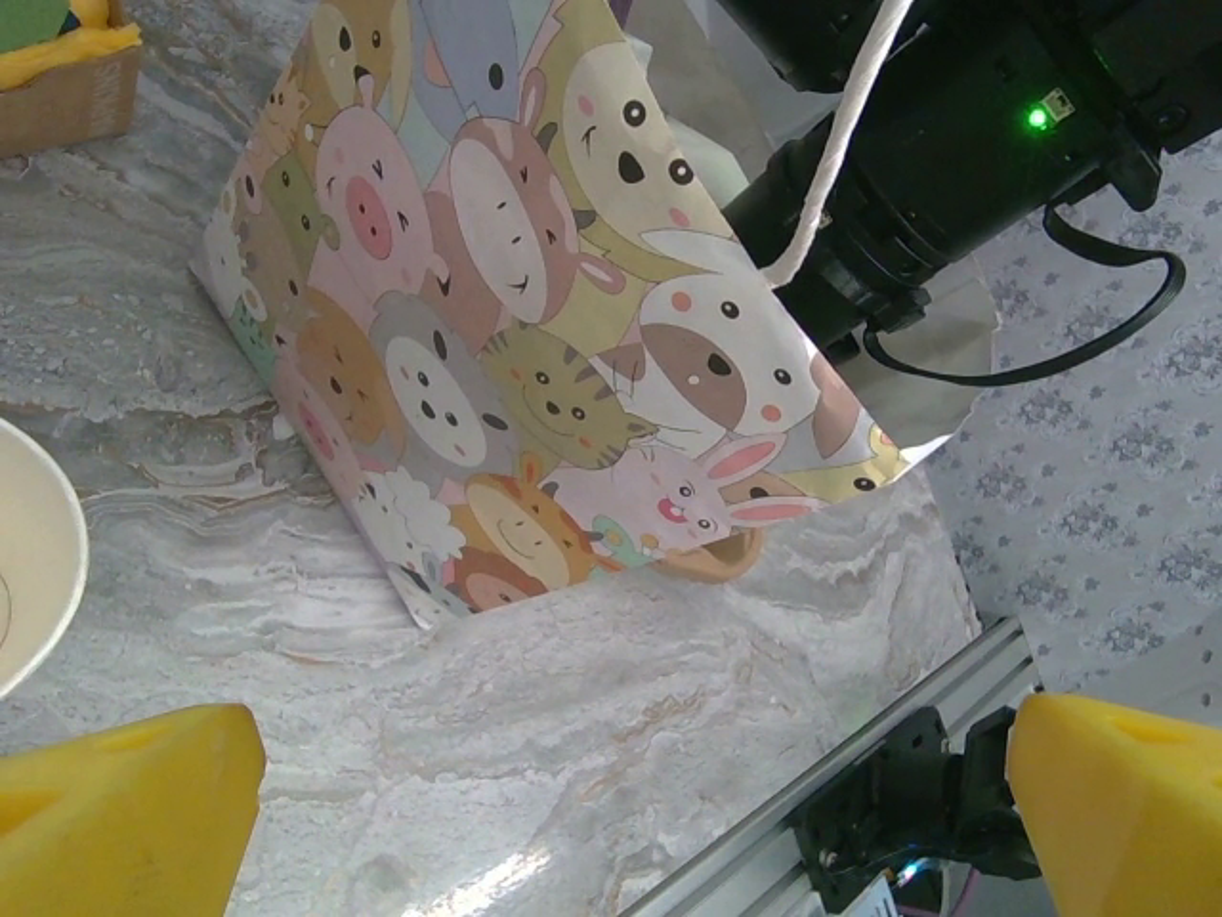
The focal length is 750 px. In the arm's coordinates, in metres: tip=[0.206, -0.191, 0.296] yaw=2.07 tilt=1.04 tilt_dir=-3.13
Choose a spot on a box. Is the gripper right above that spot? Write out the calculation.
Box: pixel (73, 104)
Going straight down, the gripper lands at: (190, 771)
Offset right in the image ≈ -0.107 m
Offset up in the image ≈ 0.255 m
Image right, in the arm's axes = (cos(yaw), sin(yaw)) = (cos(2.07), sin(2.07)) = (-0.479, 0.878)
Image up, in the arm's axes = (-sin(yaw), cos(yaw)) = (-0.878, -0.479)
Move = offset right × image right + offset up × image up = -0.107 × (-0.479, 0.878) + 0.255 × (-0.878, -0.479) = (-0.173, -0.216) m
Target = tip + move = (0.206, -0.191) + (-0.173, -0.216) = (0.033, -0.407) m
Distance to move = √((-0.173)² + (-0.216)²) = 0.277 m
Lined up (within 0.02 m)? 0.277 ≥ 0.02, so no
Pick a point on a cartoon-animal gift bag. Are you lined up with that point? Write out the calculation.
Cartoon-animal gift bag: pixel (468, 258)
Going straight down, the gripper lands at: (190, 771)
Offset right in the image ≈ 0.007 m
Offset up in the image ≈ 0.130 m
Image right, in the arm's axes = (cos(yaw), sin(yaw)) = (cos(2.07), sin(2.07)) = (-0.479, 0.878)
Image up, in the arm's axes = (-sin(yaw), cos(yaw)) = (-0.878, -0.479)
Move = offset right × image right + offset up × image up = 0.007 × (-0.479, 0.878) + 0.130 × (-0.878, -0.479) = (-0.117, -0.056) m
Target = tip + move = (0.206, -0.191) + (-0.117, -0.056) = (0.089, -0.247) m
Distance to move = √((-0.117)² + (-0.056)²) = 0.130 m
Lined up (within 0.02 m)? 0.130 ≥ 0.02, so no
